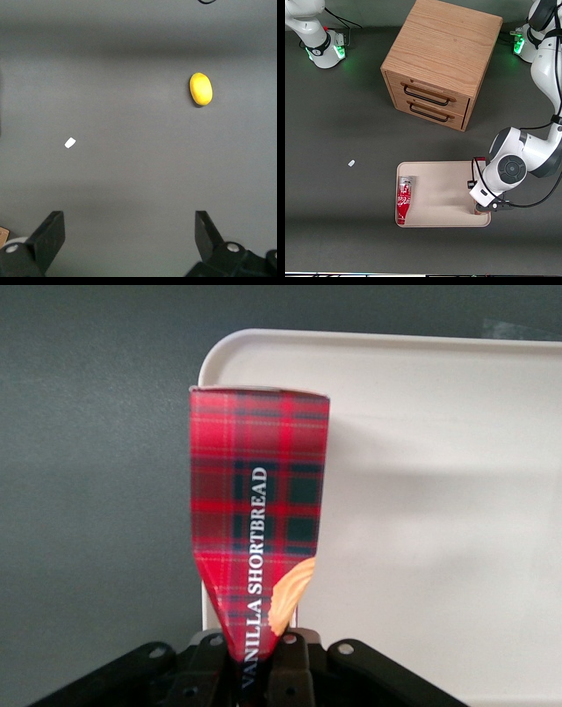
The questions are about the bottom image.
Prompt: Would the red cookie box @ column 259, row 506 go between two walls 1 in apart?
Response: No.

Prompt: real length of the red cookie box @ column 259, row 506? Give it in inches. Round it. Tell me briefly.
Response: Roughly 4 in at its longest.

